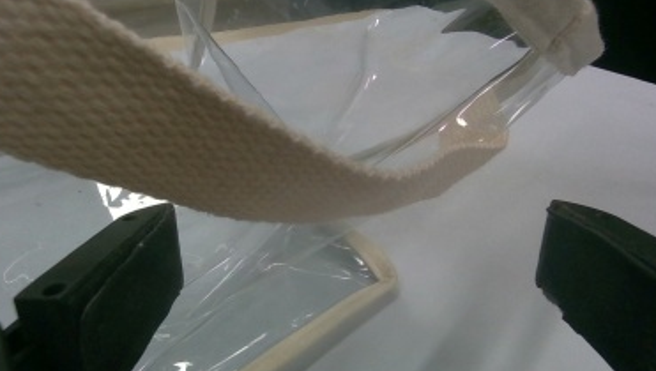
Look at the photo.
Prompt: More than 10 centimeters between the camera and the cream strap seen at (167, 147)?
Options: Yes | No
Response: No

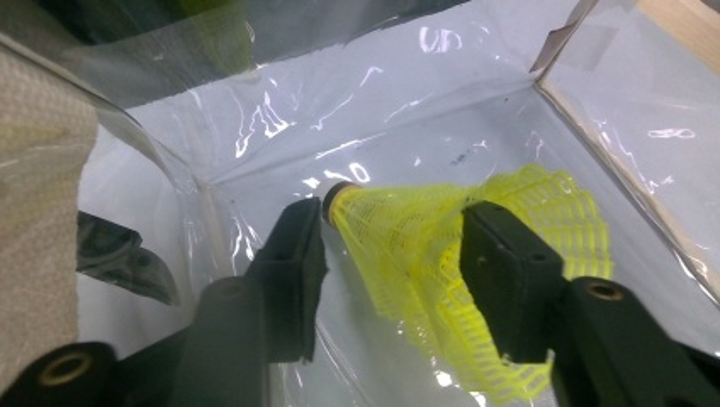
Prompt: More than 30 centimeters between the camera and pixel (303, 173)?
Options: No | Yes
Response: No

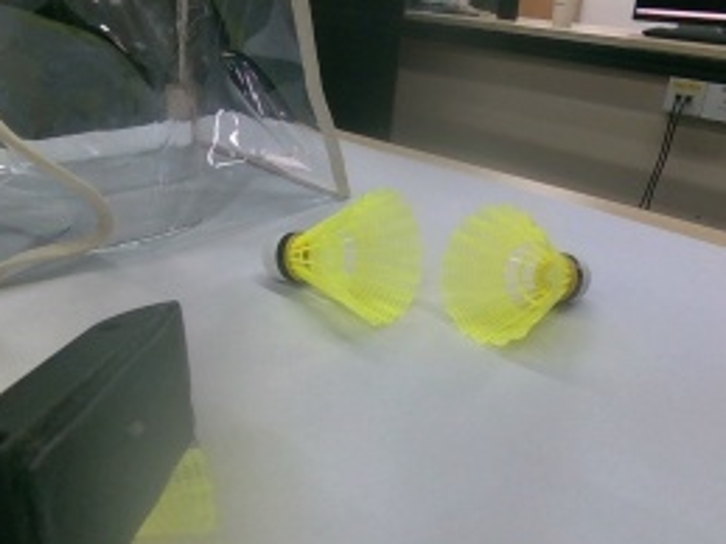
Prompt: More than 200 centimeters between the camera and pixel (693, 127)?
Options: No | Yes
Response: No

